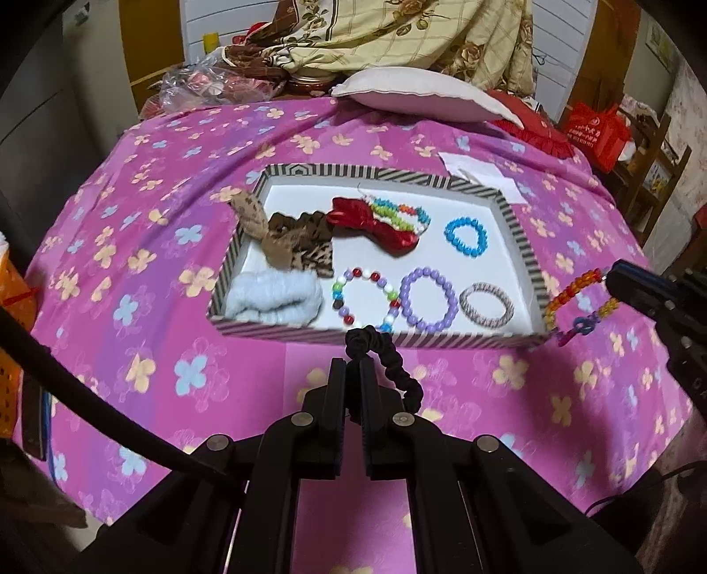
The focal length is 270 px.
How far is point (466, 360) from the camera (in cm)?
23.6
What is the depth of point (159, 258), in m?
0.271
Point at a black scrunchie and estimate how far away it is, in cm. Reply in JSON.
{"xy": [364, 339], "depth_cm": 14.1}
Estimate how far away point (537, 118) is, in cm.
53.0
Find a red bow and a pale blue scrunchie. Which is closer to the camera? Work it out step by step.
Red bow: pixel (352, 214), depth ≈ 29.2 cm
Pale blue scrunchie: pixel (281, 297), depth ≈ 21.4 cm
Compare the depths: 21.4 < 29.2
Closer: pale blue scrunchie
